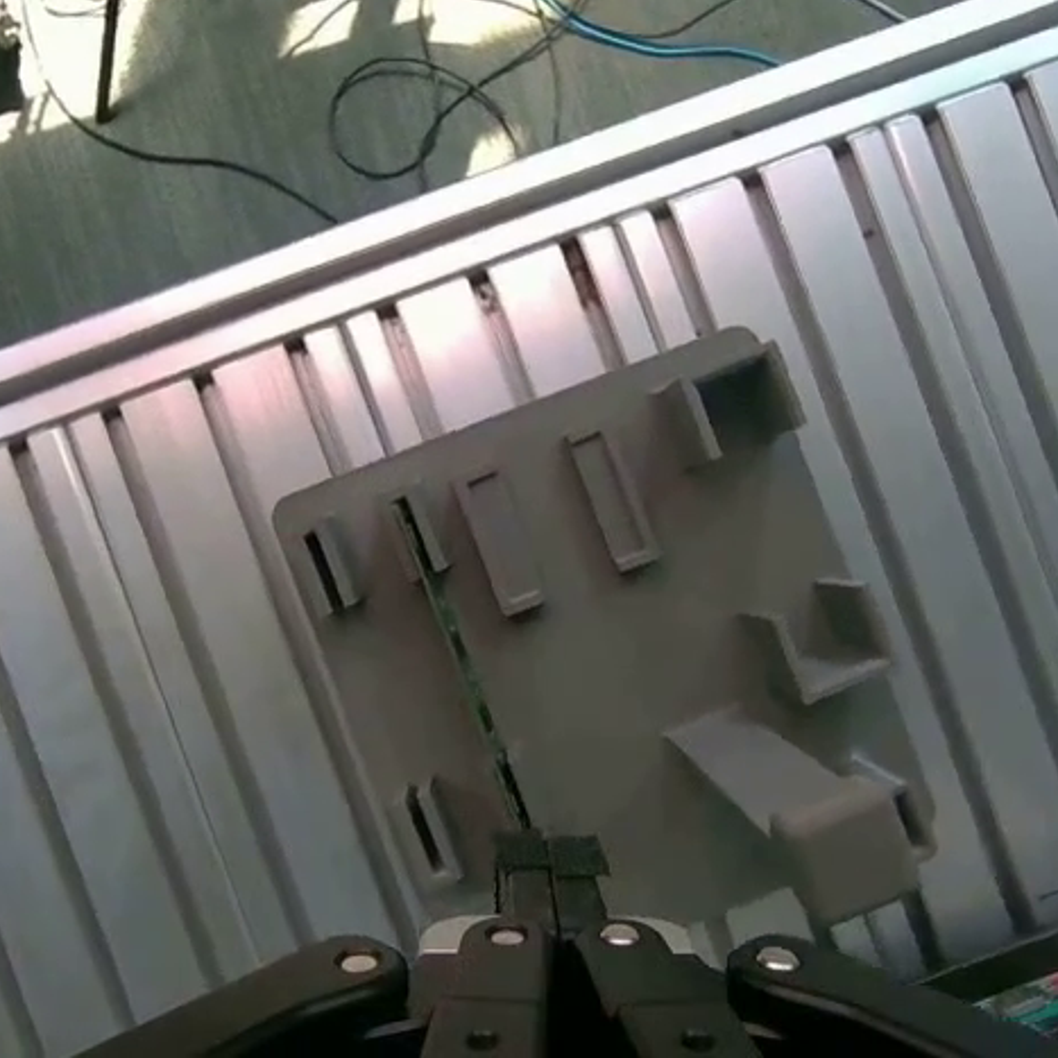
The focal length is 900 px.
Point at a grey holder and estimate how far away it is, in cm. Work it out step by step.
Location: (635, 560)
Opposite edges: (514, 410), (702, 918)
Size in the image = sqrt((702 - 514)^2 + (918 - 410)^2) = 542 px
Real size: about 21.6 cm
Distance = focal length * real size / size in the image = 900 * 21.6 / 542 = 35.9 cm
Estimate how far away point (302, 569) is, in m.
0.335
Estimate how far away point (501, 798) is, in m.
0.352
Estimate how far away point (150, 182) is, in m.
1.193
